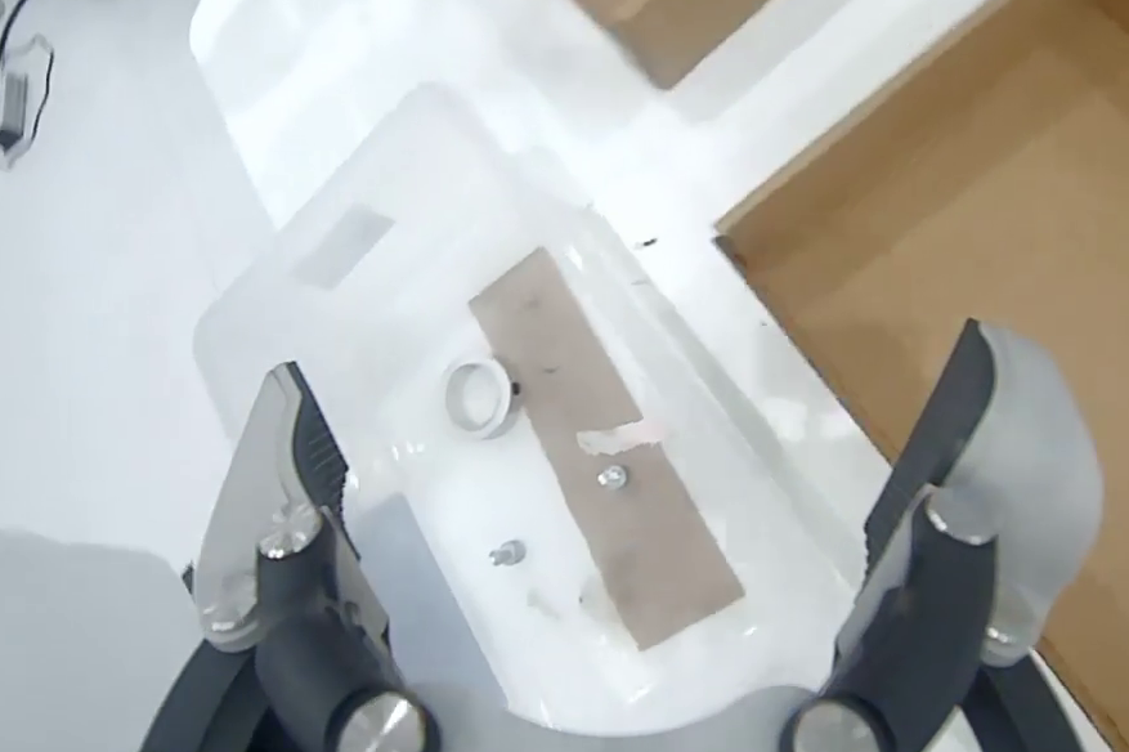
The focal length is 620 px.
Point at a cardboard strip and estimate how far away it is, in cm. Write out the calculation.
Position in the image: (661, 538)
Opposite edges: (495, 281), (693, 624)
Size in pixels = √((693 − 495)² + (624 − 281)²) = 396 px
True size ≈ 21.3 cm
Distance = focal length × true size / size in pixels = 620 × 21.3 / 396 = 33.3 cm
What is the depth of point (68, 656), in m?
0.288
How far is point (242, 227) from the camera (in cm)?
148.6
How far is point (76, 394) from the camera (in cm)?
158.4
